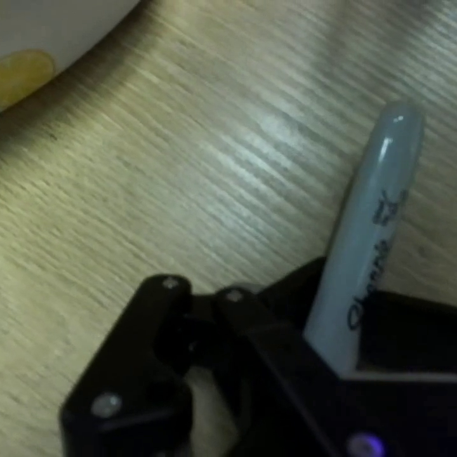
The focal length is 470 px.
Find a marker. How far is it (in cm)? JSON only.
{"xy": [384, 173], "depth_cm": 14.4}
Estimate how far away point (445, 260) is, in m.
0.16
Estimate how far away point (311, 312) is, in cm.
14.5
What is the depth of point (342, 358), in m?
0.14
